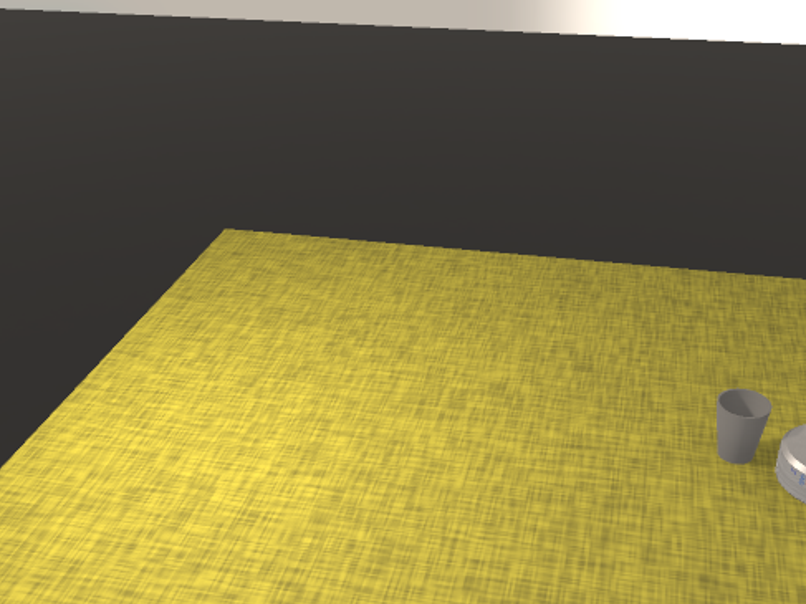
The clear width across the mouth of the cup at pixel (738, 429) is 42 mm.
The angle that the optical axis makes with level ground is 29 deg.
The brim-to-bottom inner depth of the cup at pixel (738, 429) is 51 mm.
